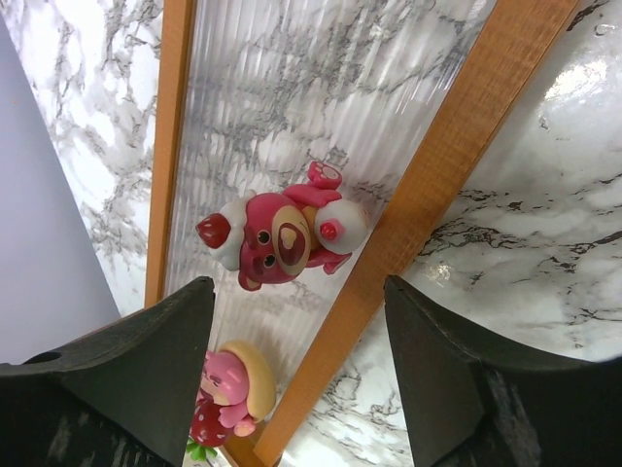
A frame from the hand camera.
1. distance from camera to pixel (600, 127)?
Somewhere near 12.0 centimetres.
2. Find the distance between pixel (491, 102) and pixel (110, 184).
Just about 38.2 centimetres.
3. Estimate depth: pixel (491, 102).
Looks like 11.6 centimetres.
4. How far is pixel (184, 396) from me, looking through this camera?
It's about 11.3 centimetres away.
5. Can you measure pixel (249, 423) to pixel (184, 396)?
Best guess: 16.1 centimetres.
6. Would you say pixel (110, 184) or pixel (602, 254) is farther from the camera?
Looks like pixel (110, 184).
